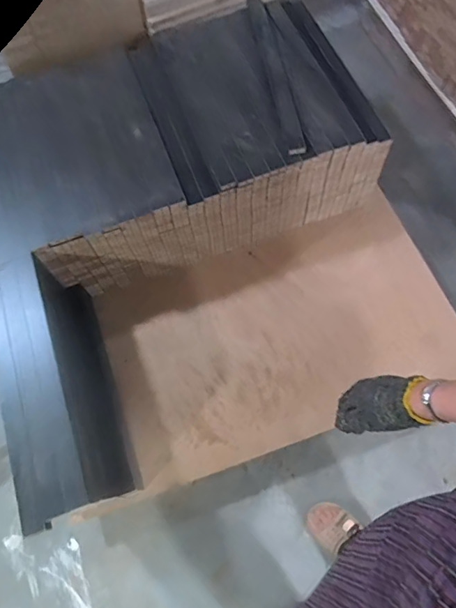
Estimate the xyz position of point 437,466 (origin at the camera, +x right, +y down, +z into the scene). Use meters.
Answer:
(0.574, 0.445, 1.240)

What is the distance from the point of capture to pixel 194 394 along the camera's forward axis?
123.5cm

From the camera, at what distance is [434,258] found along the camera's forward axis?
5.456ft

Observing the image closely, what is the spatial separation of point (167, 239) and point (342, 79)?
67.9cm

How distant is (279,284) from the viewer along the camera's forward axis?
53.48 inches

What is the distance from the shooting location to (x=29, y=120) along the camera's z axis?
1.169 metres

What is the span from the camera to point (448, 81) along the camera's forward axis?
1710 mm

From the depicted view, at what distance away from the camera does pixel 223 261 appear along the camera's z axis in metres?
1.391

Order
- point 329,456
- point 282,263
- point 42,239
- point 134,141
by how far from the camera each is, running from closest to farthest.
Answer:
1. point 42,239
2. point 134,141
3. point 329,456
4. point 282,263

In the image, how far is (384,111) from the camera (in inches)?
67.46

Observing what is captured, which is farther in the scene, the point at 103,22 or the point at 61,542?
the point at 103,22

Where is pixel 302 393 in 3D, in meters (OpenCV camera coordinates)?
(0.202, 0.245, 1.221)

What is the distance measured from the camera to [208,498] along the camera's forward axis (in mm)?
1227

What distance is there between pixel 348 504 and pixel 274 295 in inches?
24.60

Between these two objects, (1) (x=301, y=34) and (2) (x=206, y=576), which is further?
(1) (x=301, y=34)

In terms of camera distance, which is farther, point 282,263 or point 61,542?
point 282,263

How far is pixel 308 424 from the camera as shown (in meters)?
1.184

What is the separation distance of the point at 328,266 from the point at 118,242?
664 millimetres

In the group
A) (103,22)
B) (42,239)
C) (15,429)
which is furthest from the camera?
(103,22)

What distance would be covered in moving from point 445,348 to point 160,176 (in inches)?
36.99

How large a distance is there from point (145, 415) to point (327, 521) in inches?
22.41

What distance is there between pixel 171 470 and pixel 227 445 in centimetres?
16.3

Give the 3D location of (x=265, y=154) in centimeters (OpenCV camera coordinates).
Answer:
(9.5, -38.3, 114.4)
